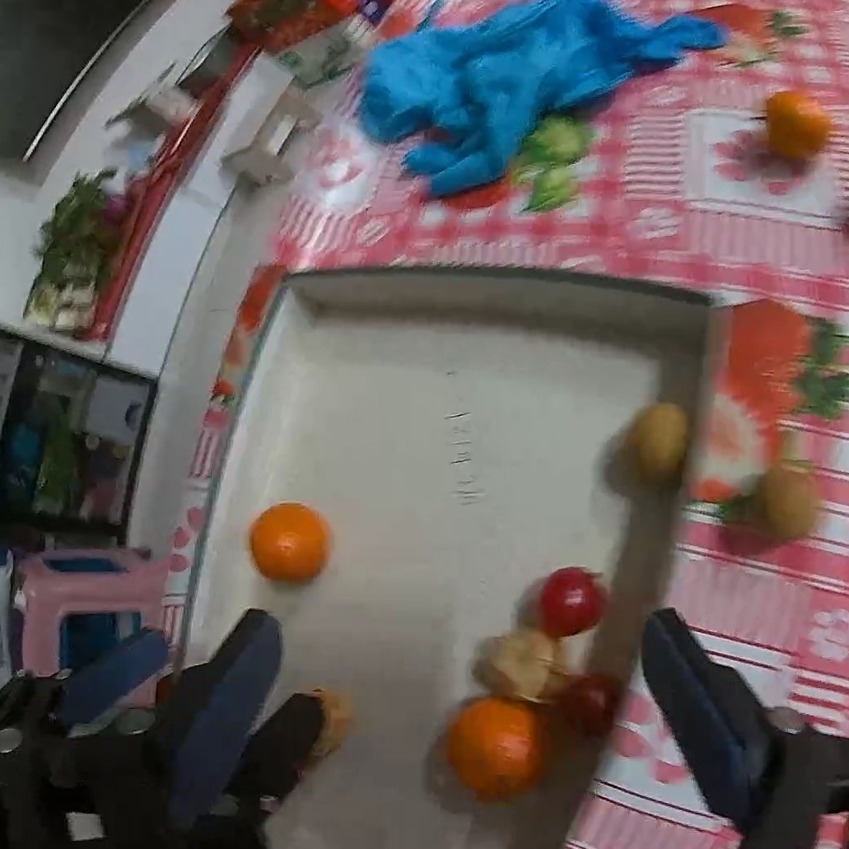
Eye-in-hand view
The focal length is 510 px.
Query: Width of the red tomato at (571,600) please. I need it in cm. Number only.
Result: 2.4
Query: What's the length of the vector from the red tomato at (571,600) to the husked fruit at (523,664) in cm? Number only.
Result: 2.6
